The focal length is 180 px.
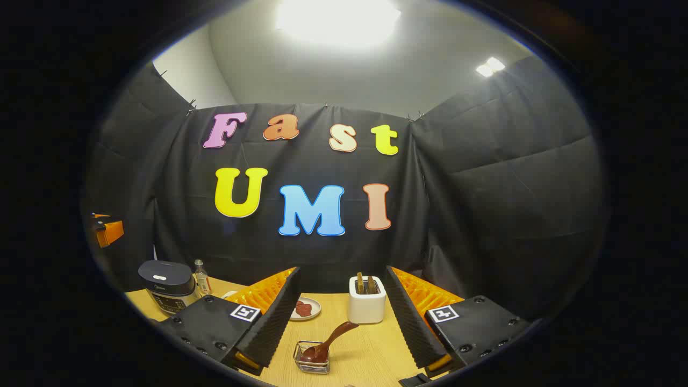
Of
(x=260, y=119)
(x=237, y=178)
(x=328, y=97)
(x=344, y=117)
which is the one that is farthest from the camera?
(x=328, y=97)

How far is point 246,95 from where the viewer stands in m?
2.13

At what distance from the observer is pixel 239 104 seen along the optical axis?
98.3 cm

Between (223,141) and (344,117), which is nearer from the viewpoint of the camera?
(223,141)

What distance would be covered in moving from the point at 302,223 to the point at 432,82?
270.7 cm

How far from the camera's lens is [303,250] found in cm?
90.3

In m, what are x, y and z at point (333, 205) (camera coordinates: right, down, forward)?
(-0.073, 0.055, 0.992)

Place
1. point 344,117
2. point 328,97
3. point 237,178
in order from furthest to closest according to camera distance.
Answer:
point 328,97 > point 344,117 > point 237,178

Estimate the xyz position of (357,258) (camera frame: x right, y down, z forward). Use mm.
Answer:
(67, 417, 963)

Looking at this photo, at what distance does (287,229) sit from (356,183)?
1.704 feet

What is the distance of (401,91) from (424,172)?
1.93m

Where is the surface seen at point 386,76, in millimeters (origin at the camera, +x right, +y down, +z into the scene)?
(577, -1934, 1792)

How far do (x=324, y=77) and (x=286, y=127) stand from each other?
5.442ft

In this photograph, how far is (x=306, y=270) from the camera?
34.61 inches

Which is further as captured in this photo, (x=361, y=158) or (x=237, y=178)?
(x=361, y=158)

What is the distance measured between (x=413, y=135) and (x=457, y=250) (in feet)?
3.38

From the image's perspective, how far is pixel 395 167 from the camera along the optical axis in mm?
1155

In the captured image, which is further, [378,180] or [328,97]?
[328,97]

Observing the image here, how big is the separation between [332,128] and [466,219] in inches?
41.87

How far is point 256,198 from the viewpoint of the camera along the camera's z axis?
880 mm

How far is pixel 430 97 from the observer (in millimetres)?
2040

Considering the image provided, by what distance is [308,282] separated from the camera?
34.15 inches

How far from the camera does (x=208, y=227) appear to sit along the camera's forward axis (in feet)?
2.48
